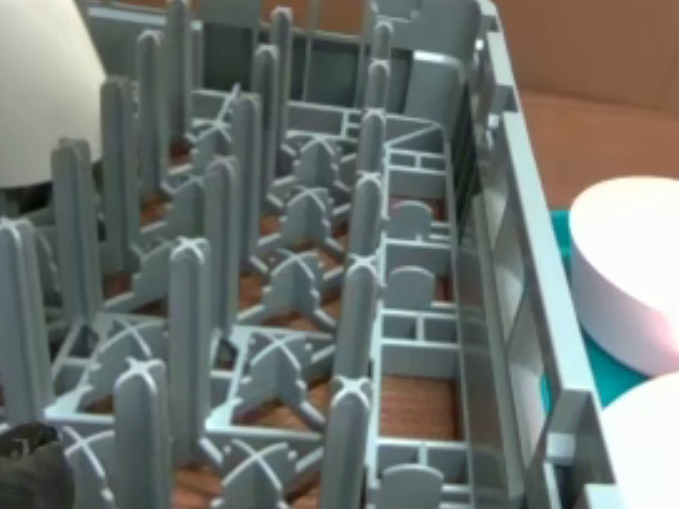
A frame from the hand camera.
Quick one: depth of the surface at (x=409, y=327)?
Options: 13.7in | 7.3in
13.7in
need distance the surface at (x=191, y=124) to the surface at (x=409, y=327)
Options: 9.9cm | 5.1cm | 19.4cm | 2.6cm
19.4cm
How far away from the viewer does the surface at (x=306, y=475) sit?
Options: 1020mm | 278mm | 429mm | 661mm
278mm
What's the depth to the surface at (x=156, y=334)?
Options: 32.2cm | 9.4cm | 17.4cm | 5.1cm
32.2cm
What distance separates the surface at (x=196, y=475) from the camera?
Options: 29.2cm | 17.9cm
29.2cm
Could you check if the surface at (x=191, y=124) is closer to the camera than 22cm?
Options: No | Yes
No
